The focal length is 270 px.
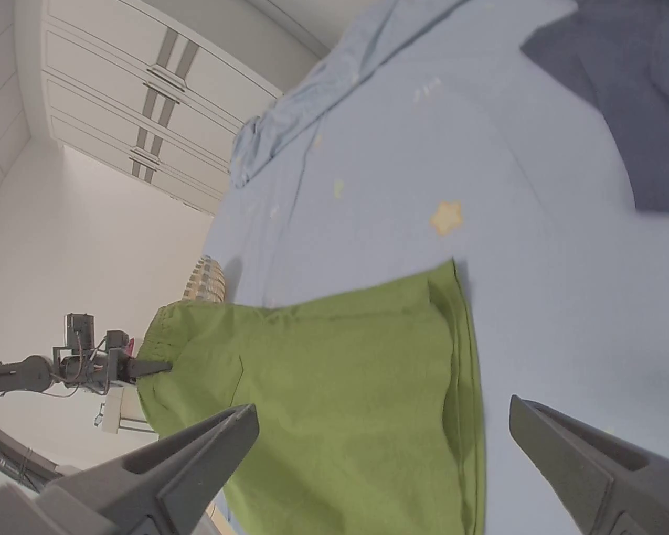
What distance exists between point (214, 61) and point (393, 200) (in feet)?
4.423

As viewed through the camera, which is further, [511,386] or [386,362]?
[386,362]

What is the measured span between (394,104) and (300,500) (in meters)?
0.544

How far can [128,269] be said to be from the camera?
9.445 feet

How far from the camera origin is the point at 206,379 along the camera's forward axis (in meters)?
0.384

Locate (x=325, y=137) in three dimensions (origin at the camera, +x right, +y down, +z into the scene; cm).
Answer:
(-2.5, -28.4, 56.6)

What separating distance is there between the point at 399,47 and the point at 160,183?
90.54 inches

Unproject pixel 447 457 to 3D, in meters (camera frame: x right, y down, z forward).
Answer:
(0.075, 0.134, 0.153)

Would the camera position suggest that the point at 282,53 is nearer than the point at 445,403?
No

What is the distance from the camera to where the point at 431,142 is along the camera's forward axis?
0.294m

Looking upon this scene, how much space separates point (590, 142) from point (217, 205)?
255.0cm

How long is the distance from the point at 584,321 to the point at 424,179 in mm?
213

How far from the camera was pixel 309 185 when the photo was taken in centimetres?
51.8

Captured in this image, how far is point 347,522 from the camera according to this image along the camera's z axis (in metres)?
0.180

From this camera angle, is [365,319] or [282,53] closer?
[365,319]

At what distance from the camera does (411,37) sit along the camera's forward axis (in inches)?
17.40

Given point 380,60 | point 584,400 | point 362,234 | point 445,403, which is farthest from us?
point 380,60

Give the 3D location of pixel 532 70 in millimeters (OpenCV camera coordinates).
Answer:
(209, -224, 209)

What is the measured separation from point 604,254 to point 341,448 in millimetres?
261

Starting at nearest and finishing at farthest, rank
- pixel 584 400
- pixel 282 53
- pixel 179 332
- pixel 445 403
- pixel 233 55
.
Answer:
1. pixel 584 400
2. pixel 445 403
3. pixel 179 332
4. pixel 233 55
5. pixel 282 53

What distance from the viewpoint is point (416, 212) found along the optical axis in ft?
0.893

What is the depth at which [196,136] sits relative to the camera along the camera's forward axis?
1.553m

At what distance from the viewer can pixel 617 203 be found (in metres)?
0.121
